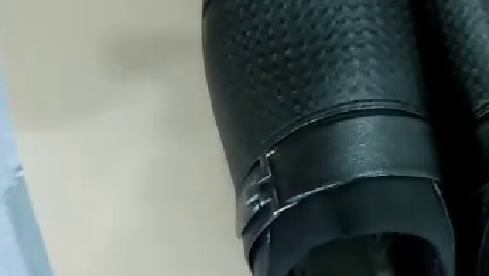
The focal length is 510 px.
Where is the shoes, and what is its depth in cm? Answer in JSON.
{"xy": [314, 50], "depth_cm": 18.1}
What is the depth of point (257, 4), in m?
0.190
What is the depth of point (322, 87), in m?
0.177
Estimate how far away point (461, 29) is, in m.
0.188
